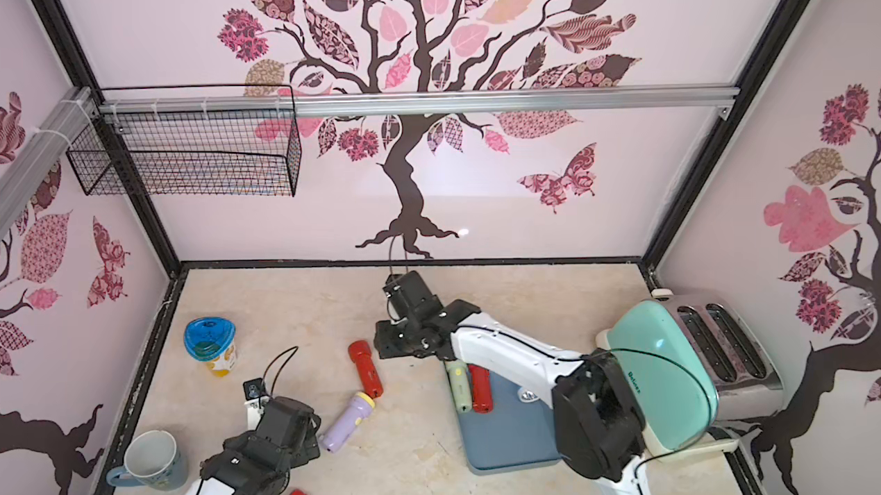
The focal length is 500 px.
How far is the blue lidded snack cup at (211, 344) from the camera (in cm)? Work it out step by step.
Endpoints: (211, 314), (211, 375)
Real size ≈ 12.0 cm
Size in pixels = 375 - 314 = 61 px
Depth = focal length × real size / size in pixels = 500 × 12.0 / 61 = 98.4 cm
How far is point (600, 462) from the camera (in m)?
0.558
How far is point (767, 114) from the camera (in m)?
0.915
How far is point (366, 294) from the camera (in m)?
1.180
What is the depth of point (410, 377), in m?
1.029
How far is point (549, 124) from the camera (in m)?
1.021
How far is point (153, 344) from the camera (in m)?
1.144
